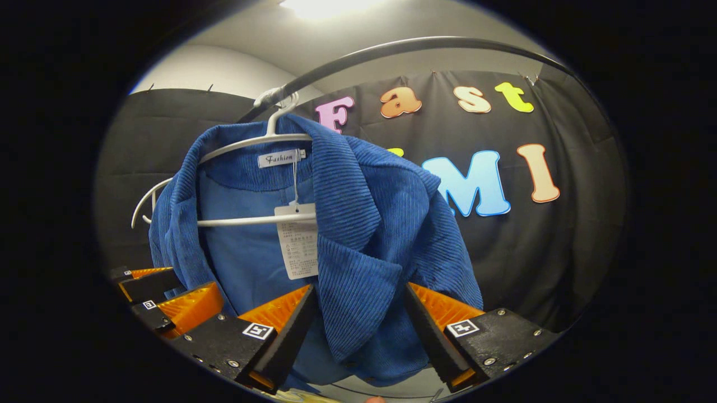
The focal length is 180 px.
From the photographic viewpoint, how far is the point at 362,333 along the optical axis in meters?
0.13

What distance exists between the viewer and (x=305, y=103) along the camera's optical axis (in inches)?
41.70

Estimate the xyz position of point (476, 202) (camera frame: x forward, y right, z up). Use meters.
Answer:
(0.610, 0.468, 0.012)

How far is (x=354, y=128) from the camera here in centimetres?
88.5

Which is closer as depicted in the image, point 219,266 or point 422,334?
point 422,334

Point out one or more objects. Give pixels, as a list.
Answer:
- black rail [420, 42]

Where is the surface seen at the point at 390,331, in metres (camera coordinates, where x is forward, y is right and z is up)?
(0.167, 0.038, -0.176)

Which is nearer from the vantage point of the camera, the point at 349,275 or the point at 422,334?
the point at 422,334

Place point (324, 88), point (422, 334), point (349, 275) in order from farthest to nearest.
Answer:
1. point (324, 88)
2. point (349, 275)
3. point (422, 334)

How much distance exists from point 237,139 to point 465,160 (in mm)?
768

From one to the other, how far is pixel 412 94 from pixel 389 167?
2.985ft

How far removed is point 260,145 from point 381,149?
0.445ft

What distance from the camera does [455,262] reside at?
159 millimetres

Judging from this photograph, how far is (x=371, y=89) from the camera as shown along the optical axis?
2.827 feet

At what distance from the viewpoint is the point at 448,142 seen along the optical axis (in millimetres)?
674

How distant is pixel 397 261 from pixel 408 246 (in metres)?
0.02

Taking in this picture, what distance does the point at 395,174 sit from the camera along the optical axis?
16.0 centimetres

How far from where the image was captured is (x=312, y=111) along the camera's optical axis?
1019 millimetres
